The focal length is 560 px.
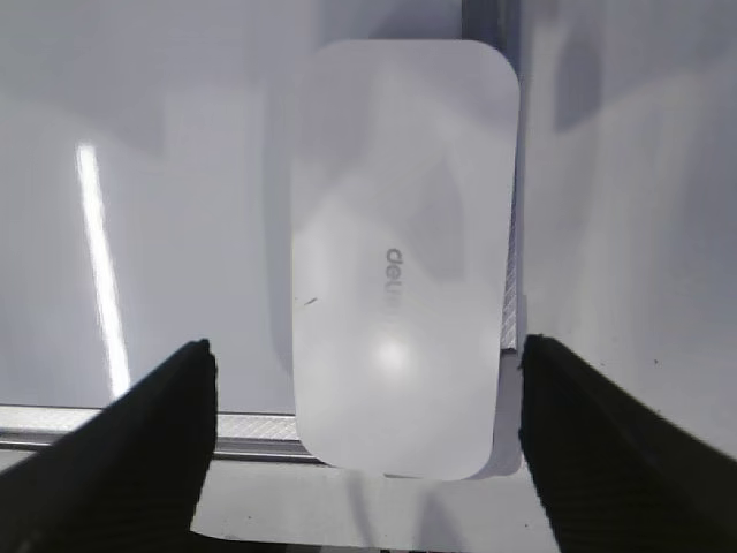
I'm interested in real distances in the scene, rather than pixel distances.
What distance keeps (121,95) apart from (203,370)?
129 mm

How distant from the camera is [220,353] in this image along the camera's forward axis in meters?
0.215

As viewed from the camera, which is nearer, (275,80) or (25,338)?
(275,80)

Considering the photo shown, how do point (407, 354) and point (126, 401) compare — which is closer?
point (126, 401)

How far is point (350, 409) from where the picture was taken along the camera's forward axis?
173 millimetres

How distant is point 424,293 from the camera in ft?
0.517

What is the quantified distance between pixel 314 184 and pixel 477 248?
4.8 cm

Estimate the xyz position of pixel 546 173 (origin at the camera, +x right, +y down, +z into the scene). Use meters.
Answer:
(0.058, -0.027, 0.187)

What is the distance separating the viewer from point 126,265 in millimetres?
213

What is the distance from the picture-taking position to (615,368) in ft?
0.658

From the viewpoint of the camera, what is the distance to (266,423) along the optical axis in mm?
213

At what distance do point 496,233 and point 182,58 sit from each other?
122mm

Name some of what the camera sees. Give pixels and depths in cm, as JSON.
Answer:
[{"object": "eraser", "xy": [397, 255], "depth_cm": 15.7}]

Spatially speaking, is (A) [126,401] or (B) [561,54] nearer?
(A) [126,401]

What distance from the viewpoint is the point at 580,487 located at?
92mm

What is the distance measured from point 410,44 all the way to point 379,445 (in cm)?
11.8

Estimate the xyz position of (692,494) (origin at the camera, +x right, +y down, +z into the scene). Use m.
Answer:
(0.038, 0.028, 0.067)

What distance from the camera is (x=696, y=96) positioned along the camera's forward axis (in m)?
0.175
